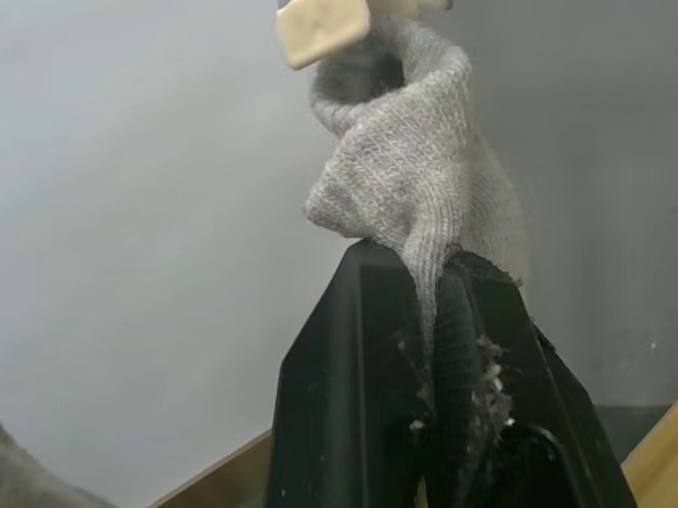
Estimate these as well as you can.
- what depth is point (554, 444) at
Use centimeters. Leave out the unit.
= 6.1
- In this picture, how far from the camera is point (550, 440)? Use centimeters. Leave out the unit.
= 6.1
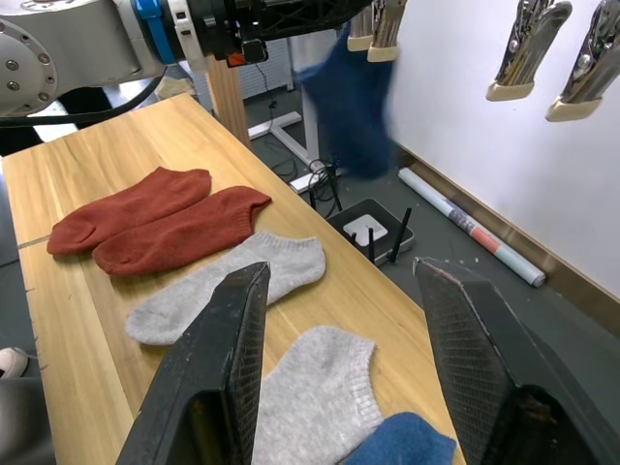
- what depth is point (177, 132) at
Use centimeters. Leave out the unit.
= 56.7
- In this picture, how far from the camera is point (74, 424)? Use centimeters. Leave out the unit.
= 27.6
